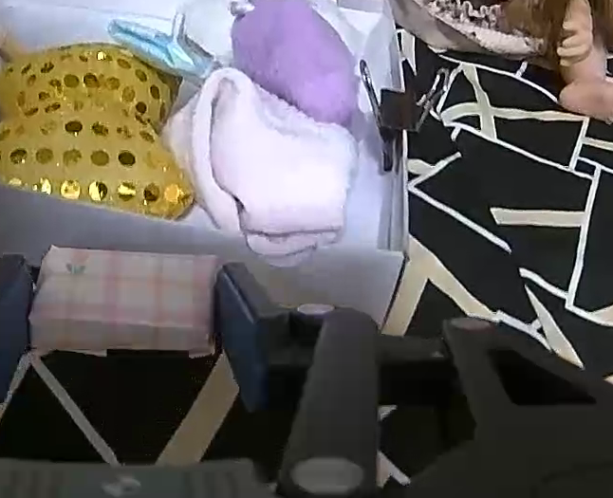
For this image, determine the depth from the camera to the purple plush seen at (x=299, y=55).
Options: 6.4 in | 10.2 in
10.2 in

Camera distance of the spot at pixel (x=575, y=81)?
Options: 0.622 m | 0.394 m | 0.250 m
0.394 m

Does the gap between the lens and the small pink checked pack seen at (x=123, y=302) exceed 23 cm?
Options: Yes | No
No

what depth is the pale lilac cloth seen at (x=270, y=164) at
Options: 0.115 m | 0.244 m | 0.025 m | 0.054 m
0.244 m

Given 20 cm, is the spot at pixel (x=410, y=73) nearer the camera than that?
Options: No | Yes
No

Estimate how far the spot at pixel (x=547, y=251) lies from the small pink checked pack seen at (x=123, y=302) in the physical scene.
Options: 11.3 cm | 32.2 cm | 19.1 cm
19.1 cm

